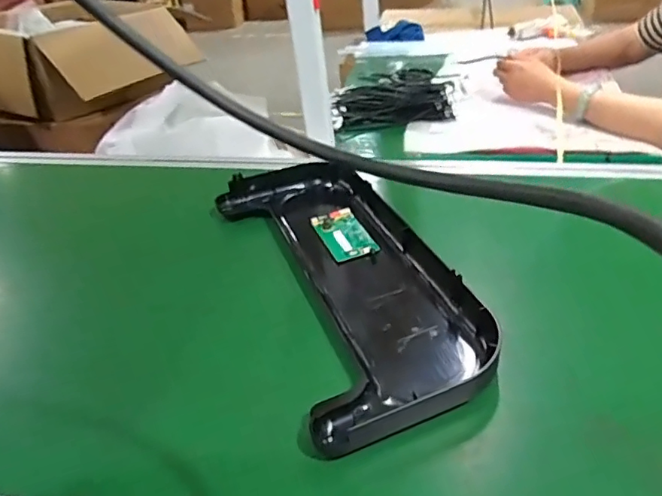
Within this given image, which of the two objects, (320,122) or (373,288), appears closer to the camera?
(373,288)

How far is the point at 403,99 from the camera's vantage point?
3.486ft

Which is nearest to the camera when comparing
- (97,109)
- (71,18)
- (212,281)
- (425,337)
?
(425,337)

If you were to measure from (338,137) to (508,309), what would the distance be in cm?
44.8

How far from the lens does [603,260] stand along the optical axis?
80.0cm

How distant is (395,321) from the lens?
2.017 feet

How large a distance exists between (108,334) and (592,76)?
1.088m

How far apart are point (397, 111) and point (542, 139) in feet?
0.941

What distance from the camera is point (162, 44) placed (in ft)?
6.530

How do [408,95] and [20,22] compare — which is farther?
[20,22]

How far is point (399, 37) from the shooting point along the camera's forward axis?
4.853ft

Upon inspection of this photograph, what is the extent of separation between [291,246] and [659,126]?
0.616 metres

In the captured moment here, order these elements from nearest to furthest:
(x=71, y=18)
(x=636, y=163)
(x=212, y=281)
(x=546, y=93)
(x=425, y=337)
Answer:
1. (x=425, y=337)
2. (x=212, y=281)
3. (x=636, y=163)
4. (x=546, y=93)
5. (x=71, y=18)

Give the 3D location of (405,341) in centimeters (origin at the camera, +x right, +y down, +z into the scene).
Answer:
(8.2, 10.2, 58.7)

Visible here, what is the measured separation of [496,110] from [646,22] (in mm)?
429

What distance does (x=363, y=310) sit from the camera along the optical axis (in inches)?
24.99

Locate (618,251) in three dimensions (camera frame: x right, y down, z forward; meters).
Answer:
(0.435, 0.005, 0.789)

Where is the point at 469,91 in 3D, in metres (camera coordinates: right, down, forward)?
(0.299, -0.337, 1.146)

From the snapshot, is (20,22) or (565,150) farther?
(20,22)

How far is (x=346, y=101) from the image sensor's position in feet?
3.610

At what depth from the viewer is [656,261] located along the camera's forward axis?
2.508 ft

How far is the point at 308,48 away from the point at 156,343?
501 millimetres

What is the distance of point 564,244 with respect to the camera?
0.821 m
